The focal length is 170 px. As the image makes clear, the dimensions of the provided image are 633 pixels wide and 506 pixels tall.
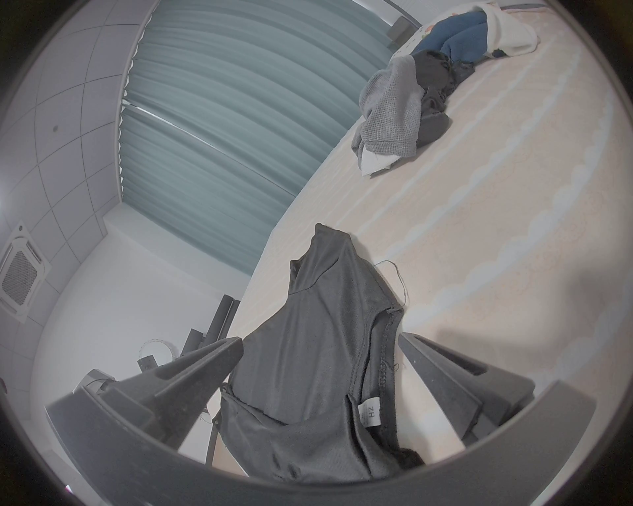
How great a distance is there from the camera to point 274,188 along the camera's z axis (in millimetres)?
1648

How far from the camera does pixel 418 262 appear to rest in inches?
5.57

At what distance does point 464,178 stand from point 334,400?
249 mm

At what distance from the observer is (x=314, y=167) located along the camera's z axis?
1454 mm

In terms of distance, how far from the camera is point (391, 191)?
0.229 metres

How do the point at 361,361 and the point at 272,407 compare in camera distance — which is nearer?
the point at 361,361

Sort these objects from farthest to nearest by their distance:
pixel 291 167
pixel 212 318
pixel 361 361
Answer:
pixel 212 318
pixel 291 167
pixel 361 361

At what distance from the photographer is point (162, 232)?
2.112 m

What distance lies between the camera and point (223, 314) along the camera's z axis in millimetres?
2152

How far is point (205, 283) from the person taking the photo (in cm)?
224.9

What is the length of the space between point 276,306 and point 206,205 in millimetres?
2020

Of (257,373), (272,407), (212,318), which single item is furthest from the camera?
(212,318)

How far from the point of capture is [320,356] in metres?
0.179

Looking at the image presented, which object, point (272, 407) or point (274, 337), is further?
point (274, 337)

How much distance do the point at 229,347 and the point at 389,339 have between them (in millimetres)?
115

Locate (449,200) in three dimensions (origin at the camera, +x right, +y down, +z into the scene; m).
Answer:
(0.130, -0.051, 0.137)

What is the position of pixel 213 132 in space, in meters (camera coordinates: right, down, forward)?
(-0.973, -1.144, 1.259)

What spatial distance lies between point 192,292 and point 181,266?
1.372 ft

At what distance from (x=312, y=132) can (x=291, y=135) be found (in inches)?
6.89

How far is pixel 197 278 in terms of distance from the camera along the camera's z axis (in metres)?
2.196

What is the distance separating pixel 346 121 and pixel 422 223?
4.693ft

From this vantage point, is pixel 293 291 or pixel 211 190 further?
pixel 211 190

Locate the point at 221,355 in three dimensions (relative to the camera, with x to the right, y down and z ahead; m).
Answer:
(-0.044, 0.047, 0.065)
